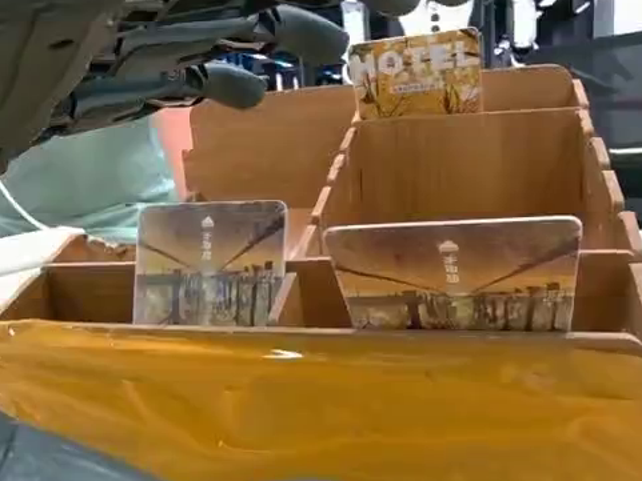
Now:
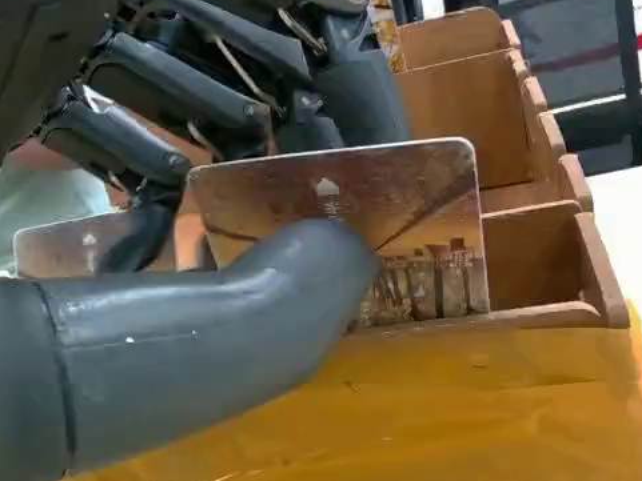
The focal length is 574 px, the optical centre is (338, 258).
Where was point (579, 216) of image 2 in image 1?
[634, 266]
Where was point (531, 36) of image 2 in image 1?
[622, 72]
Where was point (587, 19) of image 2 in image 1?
out of view
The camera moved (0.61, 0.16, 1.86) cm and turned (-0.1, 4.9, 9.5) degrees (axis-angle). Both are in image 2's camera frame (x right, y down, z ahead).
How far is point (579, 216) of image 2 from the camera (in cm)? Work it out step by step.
Same point in image 1: (634, 266)
Lens distortion: small
Without the rotation = (634, 266) rotated by (0.1, -4.9, -9.5) degrees = (572, 222)
Disparity in x = 572 - 579 = -7 px, too small to triangulate
Depth ≈ 14.7 cm
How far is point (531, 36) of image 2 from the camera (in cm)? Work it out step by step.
Same point in image 1: (622, 72)
Lens distortion: small
Without the rotation = (622, 72) rotated by (0.1, -4.9, -9.5) degrees = (531, 39)
Disparity in y = 39 - 36 = 3 px, too small to triangulate
Depth ≈ 133.1 cm
